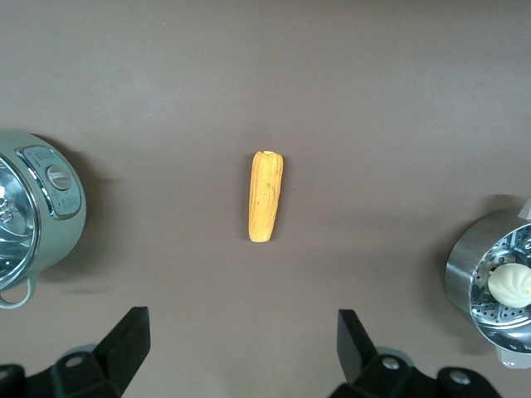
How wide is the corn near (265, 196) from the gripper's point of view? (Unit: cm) 5.0 cm
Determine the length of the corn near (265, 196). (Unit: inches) 6.2 in
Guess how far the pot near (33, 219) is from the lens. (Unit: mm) 453 mm
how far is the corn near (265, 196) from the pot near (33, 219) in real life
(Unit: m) 0.341 m
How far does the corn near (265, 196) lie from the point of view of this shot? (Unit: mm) 531 mm
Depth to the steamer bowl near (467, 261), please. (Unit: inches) 20.7 in
